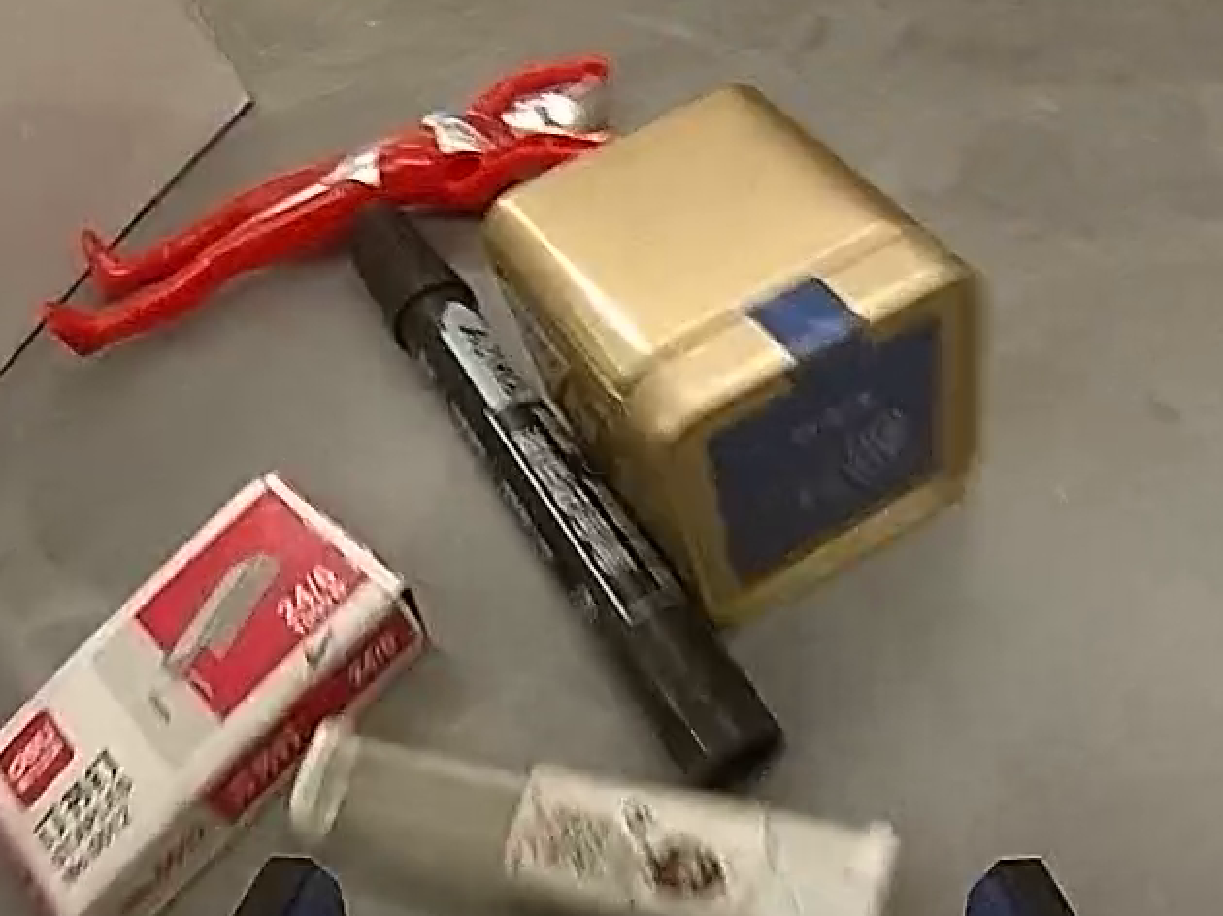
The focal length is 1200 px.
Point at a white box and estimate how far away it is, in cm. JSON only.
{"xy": [171, 728], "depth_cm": 16.5}
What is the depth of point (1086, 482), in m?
0.17
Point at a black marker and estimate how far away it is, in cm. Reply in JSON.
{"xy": [701, 703], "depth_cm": 15.6}
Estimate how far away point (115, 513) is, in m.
0.21
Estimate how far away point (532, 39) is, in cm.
26.6
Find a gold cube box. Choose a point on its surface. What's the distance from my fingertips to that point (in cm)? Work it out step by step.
Where the fingertips would meet: at (659, 900), depth ~ 12.9 cm
Gold cube box: at (754, 342), depth ~ 13.9 cm
Ahead = object depth - fingertip depth = 13.9 - 12.9 = 1.0 cm
Right of the fingertips ~ 1.1 cm
Down from the fingertips ~ -6.3 cm
Distance = sqrt(ahead**2 + right**2 + down**2) = sqrt(1.0**2 + 1.1**2 + (-6.3)**2) = 6.5 cm
